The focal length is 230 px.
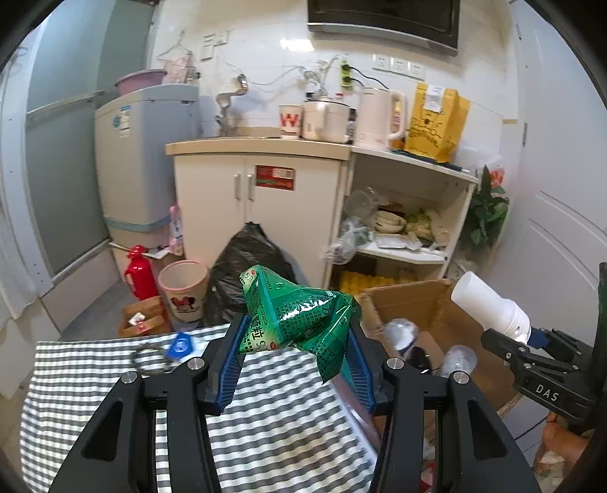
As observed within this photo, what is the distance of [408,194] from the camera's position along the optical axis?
3.409 feet

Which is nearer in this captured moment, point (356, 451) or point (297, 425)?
point (356, 451)

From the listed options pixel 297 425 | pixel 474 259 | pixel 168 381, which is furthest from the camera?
pixel 474 259

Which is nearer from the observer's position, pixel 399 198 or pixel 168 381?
pixel 168 381

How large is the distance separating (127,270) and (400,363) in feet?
3.751

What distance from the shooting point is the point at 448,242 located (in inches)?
31.70

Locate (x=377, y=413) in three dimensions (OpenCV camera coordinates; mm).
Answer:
(28, 52, 63)

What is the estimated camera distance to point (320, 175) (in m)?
0.735

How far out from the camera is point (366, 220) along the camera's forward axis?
88.1 cm

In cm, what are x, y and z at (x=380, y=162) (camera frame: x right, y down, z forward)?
(41.6, -47.4, 100.7)

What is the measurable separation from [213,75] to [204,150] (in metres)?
0.667

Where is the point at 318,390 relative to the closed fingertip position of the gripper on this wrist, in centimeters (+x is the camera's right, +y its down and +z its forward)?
(3.5, 15.0, 16.5)

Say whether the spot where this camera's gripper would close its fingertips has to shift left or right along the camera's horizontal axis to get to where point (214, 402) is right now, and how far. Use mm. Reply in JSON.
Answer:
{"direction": "left", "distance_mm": 26}

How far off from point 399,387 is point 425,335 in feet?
1.586

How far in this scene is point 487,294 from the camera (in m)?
0.153

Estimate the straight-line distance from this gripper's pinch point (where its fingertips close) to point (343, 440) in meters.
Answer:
0.224

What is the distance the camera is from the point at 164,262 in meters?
1.039

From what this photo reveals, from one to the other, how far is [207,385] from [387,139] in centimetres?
86.7

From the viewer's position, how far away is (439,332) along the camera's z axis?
0.427m

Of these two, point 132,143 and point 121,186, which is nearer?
point 132,143

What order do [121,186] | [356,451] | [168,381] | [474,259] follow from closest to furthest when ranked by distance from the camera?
[168,381] < [356,451] < [121,186] < [474,259]

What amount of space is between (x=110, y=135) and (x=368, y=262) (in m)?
1.472

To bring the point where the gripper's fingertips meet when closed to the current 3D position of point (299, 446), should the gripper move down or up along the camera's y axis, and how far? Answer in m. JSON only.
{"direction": "down", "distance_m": 0.200}

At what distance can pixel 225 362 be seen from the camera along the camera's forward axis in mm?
80

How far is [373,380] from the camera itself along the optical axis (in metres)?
0.070

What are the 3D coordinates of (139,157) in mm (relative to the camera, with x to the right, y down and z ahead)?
(-654, -433, 756)

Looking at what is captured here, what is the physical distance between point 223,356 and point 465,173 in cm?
91.4
